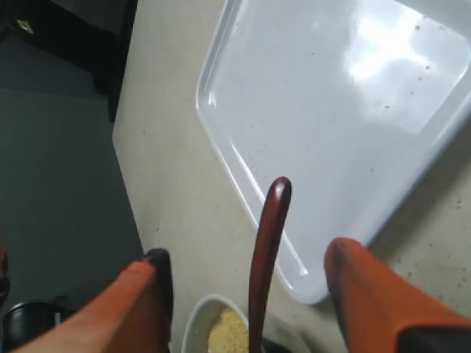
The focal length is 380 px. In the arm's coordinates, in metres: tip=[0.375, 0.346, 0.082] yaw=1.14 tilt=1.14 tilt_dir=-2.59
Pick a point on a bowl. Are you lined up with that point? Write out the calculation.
Bowl: at (193, 333)
Spot straight below the gripper: (443, 269)
Offset right in the image: about -0.161 m
Offset up in the image: about -0.055 m
Image right, in the arm's axes = (cos(yaw), sin(yaw)) = (cos(1.14), sin(1.14)) = (0.418, 0.909)
Image up, in the arm's axes = (-sin(yaw), cos(yaw)) = (-0.909, 0.418)
Move = offset right * image right + offset up * image up = -0.161 * (0.418, 0.909) + (-0.055) * (-0.909, 0.418) = (-0.017, -0.169) m
Target = tip + move = (0.375, 0.346) + (-0.017, -0.169) = (0.358, 0.177) m
Distance to move = sqrt((-0.017)^2 + (-0.169)^2) = 0.170 m
Lined up (within 0.02 m)? 0.170 >= 0.02, so no
